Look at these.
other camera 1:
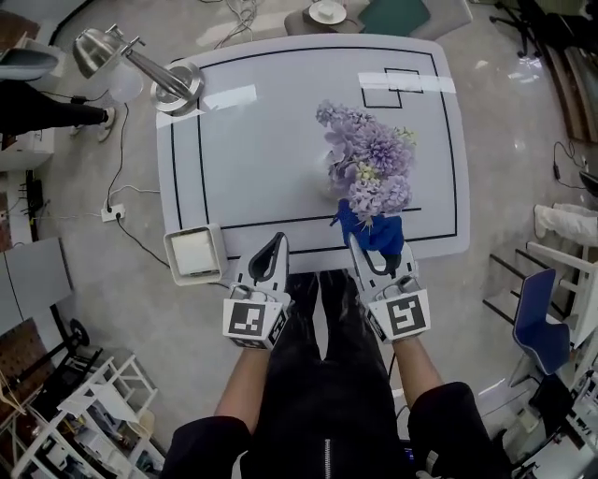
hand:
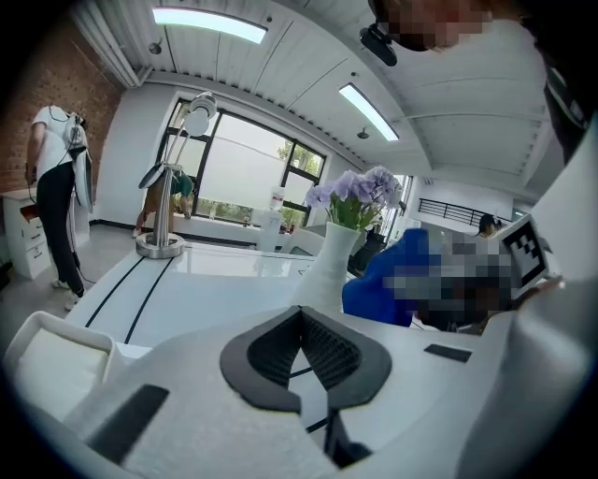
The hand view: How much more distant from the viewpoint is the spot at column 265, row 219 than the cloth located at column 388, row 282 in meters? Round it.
About 2.5 meters.

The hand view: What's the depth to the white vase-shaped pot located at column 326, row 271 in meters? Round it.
About 0.2 meters.

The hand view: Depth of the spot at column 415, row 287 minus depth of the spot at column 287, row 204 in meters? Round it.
About -3.3 meters.

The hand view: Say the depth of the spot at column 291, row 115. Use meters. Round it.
About 2.3 meters.

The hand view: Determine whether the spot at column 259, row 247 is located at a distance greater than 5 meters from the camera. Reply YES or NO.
NO.

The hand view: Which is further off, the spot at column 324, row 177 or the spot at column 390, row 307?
The spot at column 324, row 177.

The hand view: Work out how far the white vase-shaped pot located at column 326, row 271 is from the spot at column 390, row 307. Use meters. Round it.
About 0.1 meters.

